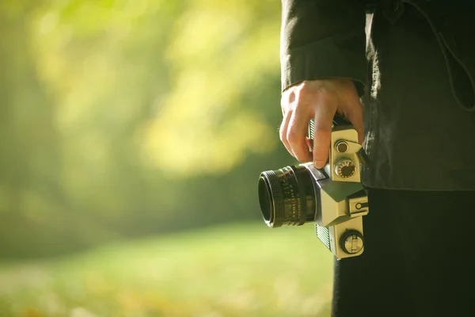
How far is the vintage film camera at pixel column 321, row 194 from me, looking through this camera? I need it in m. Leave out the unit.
0.745

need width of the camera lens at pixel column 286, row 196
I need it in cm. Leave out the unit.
6.0

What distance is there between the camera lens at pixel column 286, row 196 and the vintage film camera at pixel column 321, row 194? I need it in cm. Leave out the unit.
3.9

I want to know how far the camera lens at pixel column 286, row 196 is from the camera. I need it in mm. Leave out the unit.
765

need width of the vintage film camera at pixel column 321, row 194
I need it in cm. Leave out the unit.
11.8

